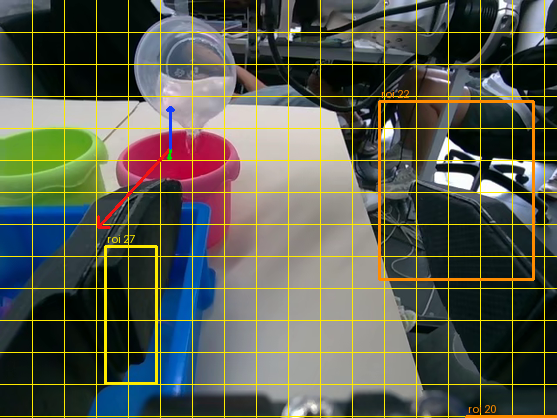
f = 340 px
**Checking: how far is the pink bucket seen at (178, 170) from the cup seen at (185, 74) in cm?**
Close to 10.0 centimeters.

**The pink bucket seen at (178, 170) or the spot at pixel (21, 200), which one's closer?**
The spot at pixel (21, 200) is nearer.

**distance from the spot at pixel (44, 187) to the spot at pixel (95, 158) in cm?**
Just about 5.0 centimeters.

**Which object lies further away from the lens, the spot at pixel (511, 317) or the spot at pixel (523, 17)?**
The spot at pixel (523, 17) lies farther out.

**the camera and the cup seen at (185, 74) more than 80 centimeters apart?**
no

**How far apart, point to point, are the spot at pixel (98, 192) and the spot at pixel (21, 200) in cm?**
About 6.4 centimeters, straight-line.

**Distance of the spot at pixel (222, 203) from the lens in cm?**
I'd estimate 33.2 centimeters.

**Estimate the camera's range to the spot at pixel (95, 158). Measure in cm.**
Approximately 32.2 centimeters.

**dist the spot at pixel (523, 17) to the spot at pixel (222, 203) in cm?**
Looks like 31.3 centimeters.

